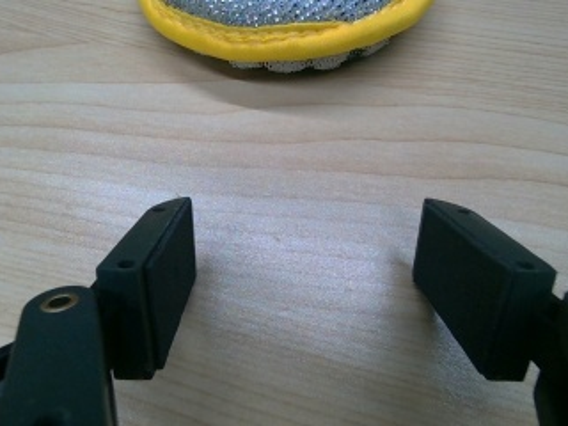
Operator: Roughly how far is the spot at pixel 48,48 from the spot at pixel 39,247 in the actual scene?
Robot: 0.088 meters
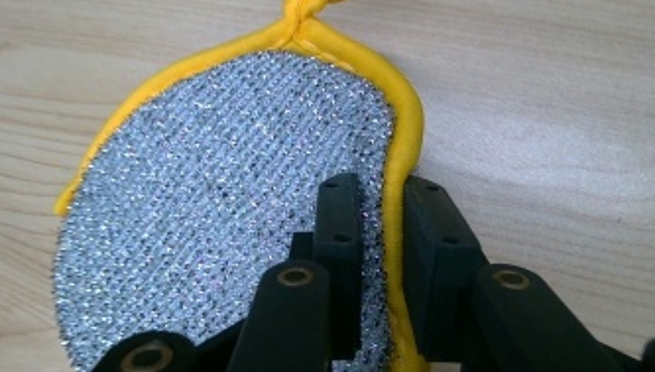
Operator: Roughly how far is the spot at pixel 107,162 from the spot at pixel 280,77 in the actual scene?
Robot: 0.052 meters
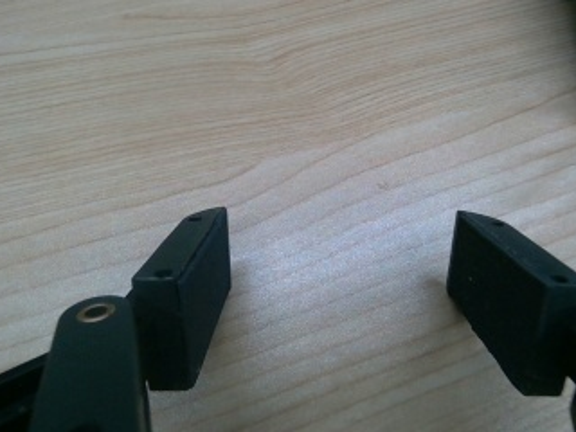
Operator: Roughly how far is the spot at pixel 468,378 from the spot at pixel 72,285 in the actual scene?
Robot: 0.111 meters
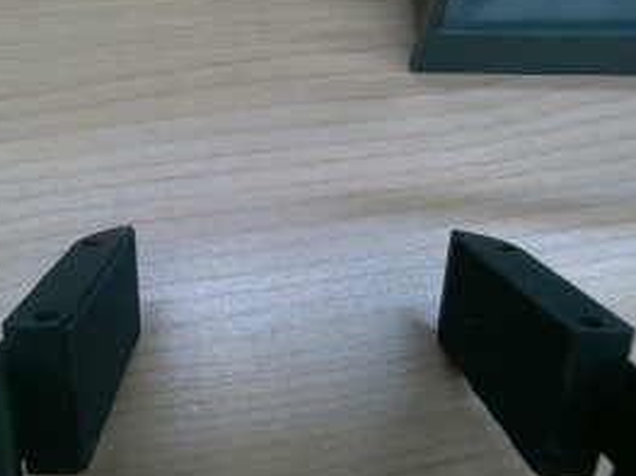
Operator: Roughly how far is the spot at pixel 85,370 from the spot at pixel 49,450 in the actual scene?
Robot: 0.011 meters
